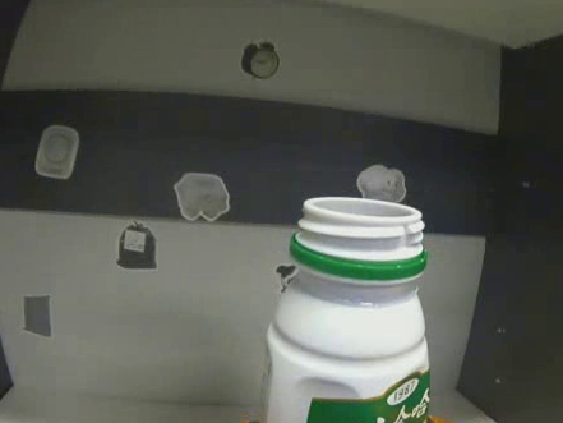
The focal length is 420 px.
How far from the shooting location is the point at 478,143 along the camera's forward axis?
373 mm

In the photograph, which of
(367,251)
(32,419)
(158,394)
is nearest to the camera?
(367,251)

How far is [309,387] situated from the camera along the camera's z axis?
0.093m

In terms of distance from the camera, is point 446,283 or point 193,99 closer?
point 193,99

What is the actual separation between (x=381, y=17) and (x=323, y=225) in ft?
1.093

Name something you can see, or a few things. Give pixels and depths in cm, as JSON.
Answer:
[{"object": "white green-labelled plastic bottle", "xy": [349, 389], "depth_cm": 9.0}]

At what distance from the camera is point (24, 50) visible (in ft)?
0.962

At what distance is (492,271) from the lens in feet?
1.228

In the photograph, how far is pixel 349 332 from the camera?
92mm

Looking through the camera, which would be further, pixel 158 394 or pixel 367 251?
pixel 158 394

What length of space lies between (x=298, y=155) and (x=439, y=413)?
33.3 cm

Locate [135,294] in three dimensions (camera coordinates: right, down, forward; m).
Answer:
(-0.132, 0.082, 0.342)

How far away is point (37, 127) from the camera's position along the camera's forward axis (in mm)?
306

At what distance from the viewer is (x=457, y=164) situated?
1.220ft

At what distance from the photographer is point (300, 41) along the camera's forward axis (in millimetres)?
334

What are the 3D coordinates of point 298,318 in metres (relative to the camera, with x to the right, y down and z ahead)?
(0.004, 0.030, 0.099)

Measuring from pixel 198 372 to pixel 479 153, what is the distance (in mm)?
373

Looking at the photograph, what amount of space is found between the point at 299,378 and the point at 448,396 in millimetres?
402
